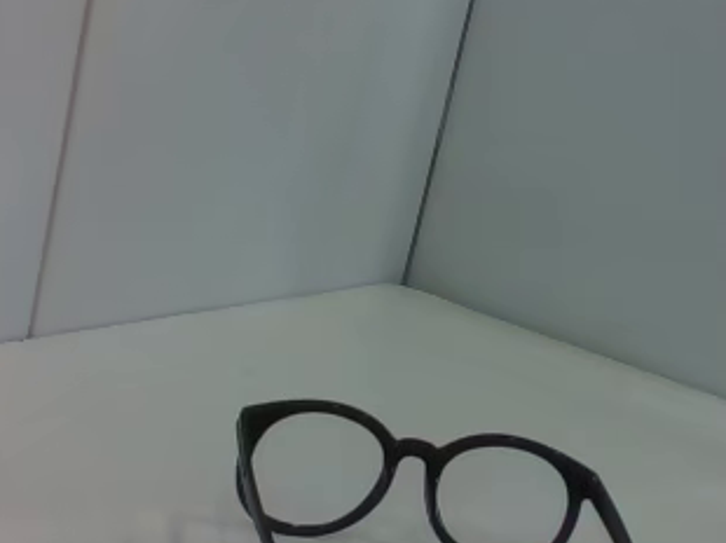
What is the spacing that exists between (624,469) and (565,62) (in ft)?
1.079

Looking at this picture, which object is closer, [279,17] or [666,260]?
[279,17]

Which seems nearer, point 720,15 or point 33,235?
point 33,235

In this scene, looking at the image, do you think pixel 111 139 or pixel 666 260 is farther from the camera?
pixel 666 260

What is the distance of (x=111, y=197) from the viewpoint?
71.3 cm

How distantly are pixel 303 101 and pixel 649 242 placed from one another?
0.859 feet

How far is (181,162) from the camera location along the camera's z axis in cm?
75.3

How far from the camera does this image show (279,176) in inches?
33.23

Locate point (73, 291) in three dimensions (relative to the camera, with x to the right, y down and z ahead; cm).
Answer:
(-14.4, 1.0, 71.4)

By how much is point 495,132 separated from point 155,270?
12.35 inches

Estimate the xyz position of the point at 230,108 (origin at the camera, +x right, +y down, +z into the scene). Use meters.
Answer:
(-0.071, -0.088, 0.774)

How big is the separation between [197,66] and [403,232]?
311 mm

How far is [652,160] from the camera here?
0.935 meters

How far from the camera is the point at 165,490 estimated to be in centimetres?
56.8

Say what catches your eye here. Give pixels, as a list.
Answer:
- glasses (439, 506)

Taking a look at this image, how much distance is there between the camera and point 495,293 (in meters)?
1.004

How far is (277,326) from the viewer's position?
0.841m

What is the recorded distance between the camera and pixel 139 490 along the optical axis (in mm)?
563
